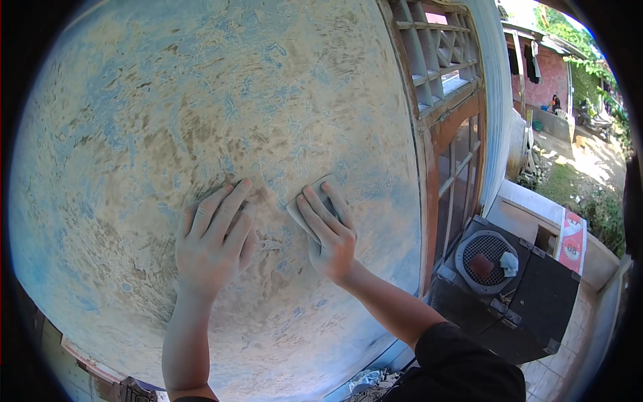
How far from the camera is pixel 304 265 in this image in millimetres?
367

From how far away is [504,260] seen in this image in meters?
0.646

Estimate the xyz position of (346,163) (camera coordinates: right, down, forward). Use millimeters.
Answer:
(34, -72, 328)

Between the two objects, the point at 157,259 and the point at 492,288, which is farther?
the point at 492,288

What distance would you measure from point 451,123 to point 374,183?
361mm

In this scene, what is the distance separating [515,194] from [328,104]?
2.207 meters

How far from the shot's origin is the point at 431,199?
567mm

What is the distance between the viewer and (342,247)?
0.299 metres

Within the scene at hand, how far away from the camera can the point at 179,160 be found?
18.9 cm

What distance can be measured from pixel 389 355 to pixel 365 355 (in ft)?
1.081

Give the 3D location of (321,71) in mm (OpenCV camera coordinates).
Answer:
(-5, -187, 239)

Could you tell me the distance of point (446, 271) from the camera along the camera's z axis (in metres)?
0.798

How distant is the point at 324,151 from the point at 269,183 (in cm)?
9.3

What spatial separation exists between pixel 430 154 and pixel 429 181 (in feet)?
0.257

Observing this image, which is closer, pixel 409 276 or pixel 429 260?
pixel 409 276

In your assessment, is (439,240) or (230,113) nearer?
(230,113)

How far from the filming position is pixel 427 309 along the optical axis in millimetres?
326

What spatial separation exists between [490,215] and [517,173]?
1.803 metres

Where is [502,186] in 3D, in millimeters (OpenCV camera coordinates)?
(1818, -213, 1524)

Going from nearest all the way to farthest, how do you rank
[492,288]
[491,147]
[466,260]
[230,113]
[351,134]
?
[230,113] → [351,134] → [492,288] → [466,260] → [491,147]

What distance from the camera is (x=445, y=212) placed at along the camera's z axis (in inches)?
29.31

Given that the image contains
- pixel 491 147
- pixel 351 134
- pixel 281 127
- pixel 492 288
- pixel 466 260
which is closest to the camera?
pixel 281 127

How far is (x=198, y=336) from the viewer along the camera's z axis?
0.686 ft
